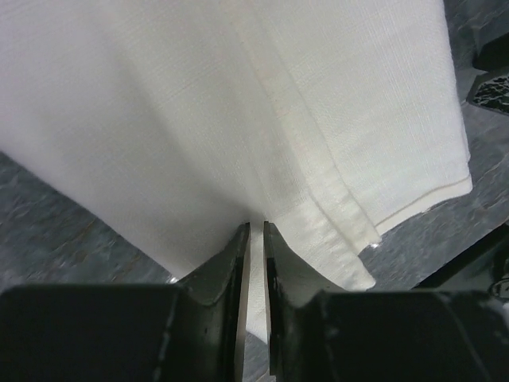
how far do the fingers have to go forward to get to the cloth at pixel [189, 119]
=> Roughly 1.6 cm
What's the horizontal offset of the cloth at pixel [189, 119] from the tool tip in this view?
=> Left 2.5 cm
